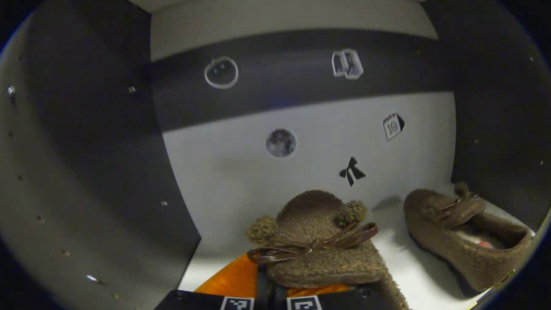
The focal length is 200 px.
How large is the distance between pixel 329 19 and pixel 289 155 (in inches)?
8.73

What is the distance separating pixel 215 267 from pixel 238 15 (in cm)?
38.3

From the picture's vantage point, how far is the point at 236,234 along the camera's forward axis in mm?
293

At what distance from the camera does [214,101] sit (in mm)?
232

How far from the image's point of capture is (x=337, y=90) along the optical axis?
23.2cm

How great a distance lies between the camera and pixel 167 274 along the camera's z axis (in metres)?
0.167

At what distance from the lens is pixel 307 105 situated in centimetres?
23.7

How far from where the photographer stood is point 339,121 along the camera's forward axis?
24.6 centimetres

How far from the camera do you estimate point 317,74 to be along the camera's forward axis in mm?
225

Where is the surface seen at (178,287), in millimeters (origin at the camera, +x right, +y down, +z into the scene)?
(-121, 193, 175)

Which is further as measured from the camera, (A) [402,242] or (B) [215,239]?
(B) [215,239]

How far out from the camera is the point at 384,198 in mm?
286

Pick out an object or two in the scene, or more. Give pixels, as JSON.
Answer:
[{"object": "brown fuzzy shoe", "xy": [317, 247]}]

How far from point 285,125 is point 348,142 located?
0.298ft

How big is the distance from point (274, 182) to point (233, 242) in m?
0.128

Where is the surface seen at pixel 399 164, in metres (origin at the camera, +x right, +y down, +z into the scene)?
(0.195, 0.018, 0.268)

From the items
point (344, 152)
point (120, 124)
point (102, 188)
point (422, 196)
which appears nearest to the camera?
point (102, 188)

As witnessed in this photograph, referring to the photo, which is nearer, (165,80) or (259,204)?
(165,80)
